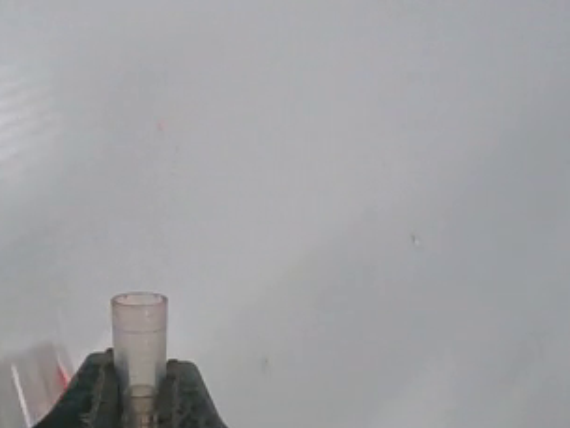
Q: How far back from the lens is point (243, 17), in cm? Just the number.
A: 25.9
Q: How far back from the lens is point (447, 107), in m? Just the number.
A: 0.328
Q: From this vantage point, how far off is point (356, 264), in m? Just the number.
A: 0.284
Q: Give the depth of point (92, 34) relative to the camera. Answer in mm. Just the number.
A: 220
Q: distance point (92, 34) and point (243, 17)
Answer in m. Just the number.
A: 0.060
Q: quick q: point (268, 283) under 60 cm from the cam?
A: Yep
